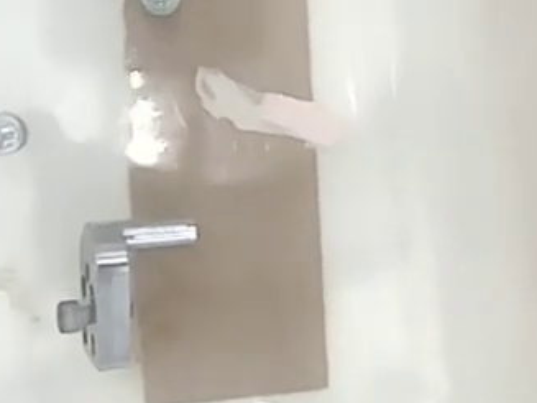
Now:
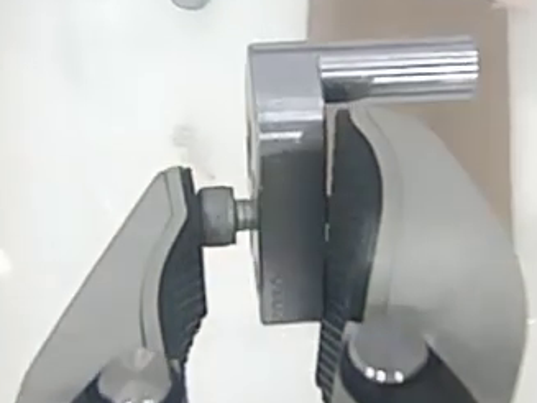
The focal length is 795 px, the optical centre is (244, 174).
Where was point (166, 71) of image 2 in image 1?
out of view
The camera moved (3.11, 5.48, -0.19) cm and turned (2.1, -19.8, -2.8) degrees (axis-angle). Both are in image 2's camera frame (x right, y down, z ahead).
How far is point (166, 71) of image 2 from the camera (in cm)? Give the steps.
Same point in image 1: out of view, so can't triangulate
Depth ≈ 25.9 cm
